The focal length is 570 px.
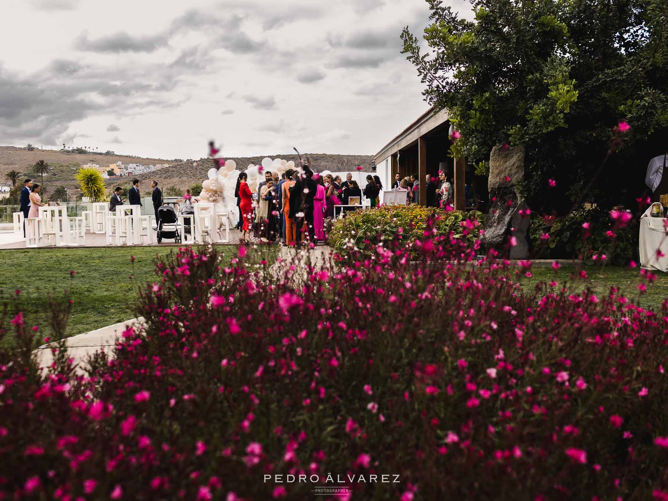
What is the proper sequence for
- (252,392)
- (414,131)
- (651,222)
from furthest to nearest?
(414,131) → (651,222) → (252,392)

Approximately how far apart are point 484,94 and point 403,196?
691 centimetres

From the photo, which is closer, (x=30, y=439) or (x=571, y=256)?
(x=30, y=439)

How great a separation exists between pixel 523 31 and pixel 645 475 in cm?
800

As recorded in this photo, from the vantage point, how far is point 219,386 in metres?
2.01

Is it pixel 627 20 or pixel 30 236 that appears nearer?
pixel 627 20

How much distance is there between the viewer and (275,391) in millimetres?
1954

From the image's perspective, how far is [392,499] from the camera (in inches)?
68.3

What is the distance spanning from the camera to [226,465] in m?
1.48

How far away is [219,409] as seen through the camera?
1804mm

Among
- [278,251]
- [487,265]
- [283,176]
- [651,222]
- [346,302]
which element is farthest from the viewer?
[283,176]

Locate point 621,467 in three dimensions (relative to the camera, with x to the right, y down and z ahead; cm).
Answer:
(109, 82, 215)

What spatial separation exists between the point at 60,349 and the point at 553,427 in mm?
2085

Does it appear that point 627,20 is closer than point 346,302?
No

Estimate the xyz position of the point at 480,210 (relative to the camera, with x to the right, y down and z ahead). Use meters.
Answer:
(4.64, -1.27, 18.02)

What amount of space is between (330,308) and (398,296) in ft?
1.51

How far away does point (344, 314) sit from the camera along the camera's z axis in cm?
261

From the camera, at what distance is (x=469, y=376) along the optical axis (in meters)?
1.90

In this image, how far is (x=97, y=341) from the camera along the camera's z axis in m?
4.13

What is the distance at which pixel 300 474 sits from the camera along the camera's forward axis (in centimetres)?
169

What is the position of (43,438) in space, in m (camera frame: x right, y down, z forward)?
(-0.81, 0.52, 1.57)

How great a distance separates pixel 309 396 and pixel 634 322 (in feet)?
7.36

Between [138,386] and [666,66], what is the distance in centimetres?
939
